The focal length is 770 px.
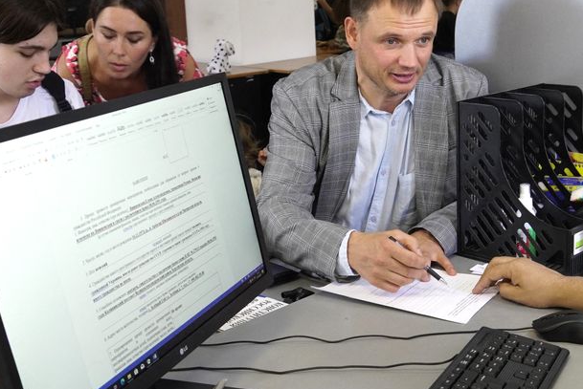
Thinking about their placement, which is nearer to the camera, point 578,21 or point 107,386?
point 107,386

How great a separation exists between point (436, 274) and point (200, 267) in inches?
23.6

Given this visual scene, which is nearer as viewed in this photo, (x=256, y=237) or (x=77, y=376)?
(x=77, y=376)

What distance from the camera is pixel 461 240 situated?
1723 millimetres

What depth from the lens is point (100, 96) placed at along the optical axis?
2.86 meters

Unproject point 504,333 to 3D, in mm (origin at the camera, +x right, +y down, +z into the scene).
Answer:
(351, 230, 1249)

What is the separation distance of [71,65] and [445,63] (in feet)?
5.29

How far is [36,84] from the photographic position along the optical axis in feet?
6.74

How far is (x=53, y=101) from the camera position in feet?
7.29

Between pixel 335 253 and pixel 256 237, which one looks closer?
pixel 256 237

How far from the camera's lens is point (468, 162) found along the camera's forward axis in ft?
5.50

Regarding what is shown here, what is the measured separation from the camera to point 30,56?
1.98m

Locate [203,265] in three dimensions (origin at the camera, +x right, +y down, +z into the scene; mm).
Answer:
(-125, 102, 1129)

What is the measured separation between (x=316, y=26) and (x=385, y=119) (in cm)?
502

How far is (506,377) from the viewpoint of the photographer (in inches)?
44.2

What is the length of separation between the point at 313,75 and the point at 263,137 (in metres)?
2.58

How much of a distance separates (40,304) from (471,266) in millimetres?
1035

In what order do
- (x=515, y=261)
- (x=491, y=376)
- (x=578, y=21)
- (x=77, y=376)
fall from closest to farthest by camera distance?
1. (x=77, y=376)
2. (x=491, y=376)
3. (x=515, y=261)
4. (x=578, y=21)

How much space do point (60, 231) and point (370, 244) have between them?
740 mm

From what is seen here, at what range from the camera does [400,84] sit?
5.86 ft

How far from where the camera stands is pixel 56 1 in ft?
6.78

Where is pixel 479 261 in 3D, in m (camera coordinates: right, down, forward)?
(0.42, 0.15, 1.68)

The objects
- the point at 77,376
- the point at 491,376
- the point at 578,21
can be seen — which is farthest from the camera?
the point at 578,21
